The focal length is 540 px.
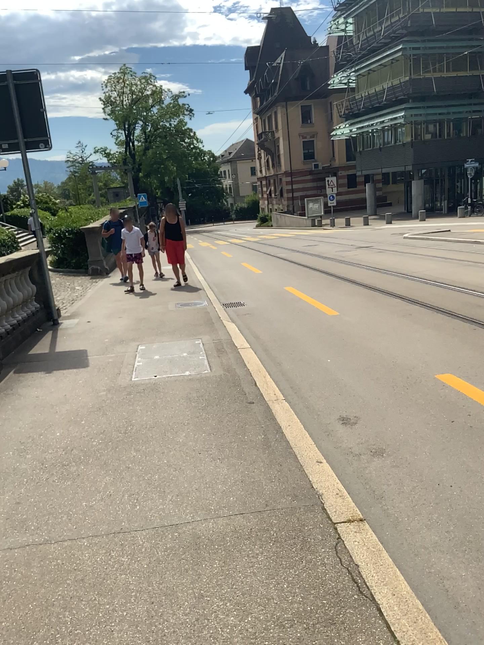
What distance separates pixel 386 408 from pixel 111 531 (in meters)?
2.27

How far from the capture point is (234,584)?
2.11m

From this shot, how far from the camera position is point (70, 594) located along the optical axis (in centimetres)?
214

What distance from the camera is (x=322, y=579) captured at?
2.11 metres

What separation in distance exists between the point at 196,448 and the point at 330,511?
1087 millimetres

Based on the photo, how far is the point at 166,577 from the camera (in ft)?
7.19

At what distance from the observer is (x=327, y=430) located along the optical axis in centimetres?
374

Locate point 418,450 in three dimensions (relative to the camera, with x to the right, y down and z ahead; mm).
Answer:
(1085, 829, 3291)

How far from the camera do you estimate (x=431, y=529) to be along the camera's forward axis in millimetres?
2492

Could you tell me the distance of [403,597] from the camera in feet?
6.58

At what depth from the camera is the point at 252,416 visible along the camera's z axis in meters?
3.83

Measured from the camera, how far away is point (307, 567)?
7.18ft

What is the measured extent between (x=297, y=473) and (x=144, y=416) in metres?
1.49

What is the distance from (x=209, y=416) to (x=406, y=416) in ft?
4.64

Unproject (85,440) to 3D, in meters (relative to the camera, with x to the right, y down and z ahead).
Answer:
(-1.04, 0.84, 3.62)

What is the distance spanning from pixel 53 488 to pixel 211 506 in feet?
3.12

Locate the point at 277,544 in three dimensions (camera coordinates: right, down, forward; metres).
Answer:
(0.16, 1.00, 2.34)
